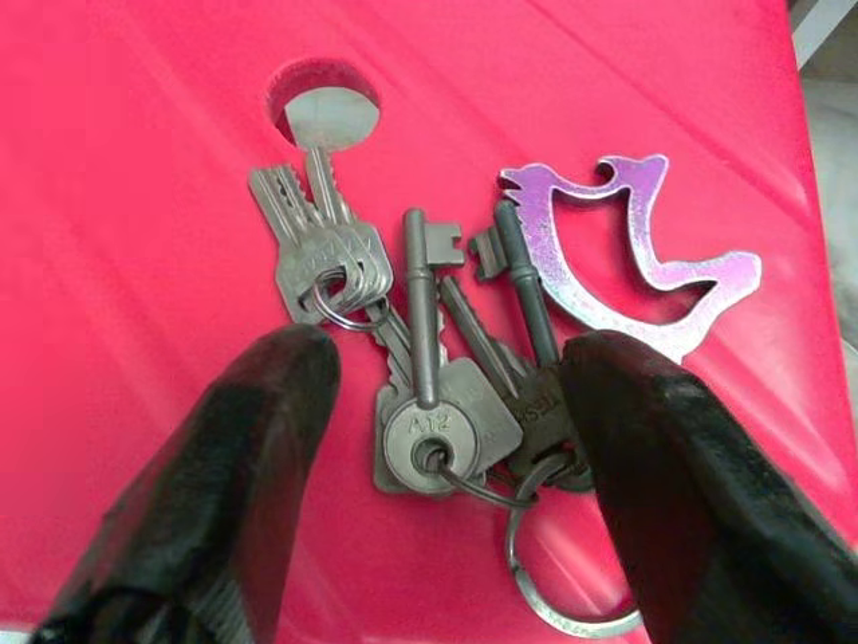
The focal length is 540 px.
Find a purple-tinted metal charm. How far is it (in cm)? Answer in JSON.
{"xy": [733, 271], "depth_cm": 12.4}
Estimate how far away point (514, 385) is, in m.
0.113
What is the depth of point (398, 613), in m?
0.106
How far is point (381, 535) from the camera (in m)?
0.111
